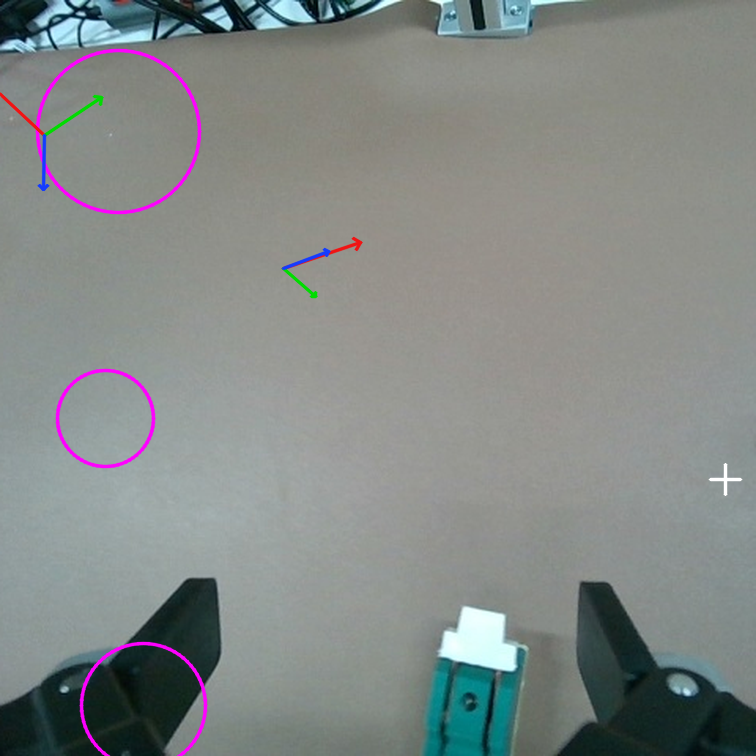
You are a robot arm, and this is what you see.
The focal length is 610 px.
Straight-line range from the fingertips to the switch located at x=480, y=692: 16.3 centimeters.
